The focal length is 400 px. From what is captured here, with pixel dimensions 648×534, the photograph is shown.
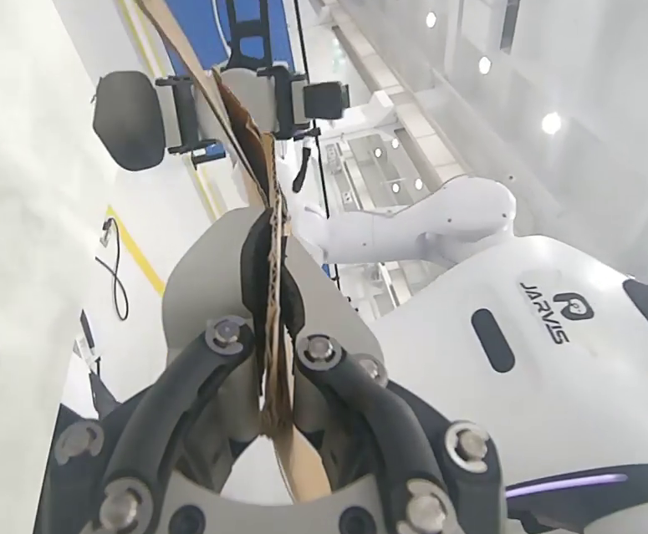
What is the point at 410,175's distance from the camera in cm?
696.6

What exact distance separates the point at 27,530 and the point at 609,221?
5.938 m

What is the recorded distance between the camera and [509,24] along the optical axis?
5388 millimetres

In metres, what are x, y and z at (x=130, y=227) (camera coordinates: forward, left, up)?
(1.947, 0.989, 0.199)

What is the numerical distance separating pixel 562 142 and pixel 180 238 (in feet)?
16.268

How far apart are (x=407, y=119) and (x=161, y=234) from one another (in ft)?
18.938

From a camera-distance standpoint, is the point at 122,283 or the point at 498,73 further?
the point at 498,73

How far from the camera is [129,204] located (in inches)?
77.52

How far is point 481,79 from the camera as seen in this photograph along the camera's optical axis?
20.366ft

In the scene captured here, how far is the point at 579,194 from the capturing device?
5249 millimetres

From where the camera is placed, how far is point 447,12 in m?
6.163

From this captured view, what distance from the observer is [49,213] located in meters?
0.421

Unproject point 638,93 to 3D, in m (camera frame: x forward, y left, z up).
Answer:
(4.209, -3.238, 1.783)

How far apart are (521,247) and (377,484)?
463mm

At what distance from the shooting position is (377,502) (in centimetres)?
6.4

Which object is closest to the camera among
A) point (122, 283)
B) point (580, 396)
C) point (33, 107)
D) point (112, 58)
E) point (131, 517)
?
point (131, 517)

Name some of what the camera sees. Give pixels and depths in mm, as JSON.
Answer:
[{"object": "carton", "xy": [244, 129], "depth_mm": 134}]

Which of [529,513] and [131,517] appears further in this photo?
[529,513]
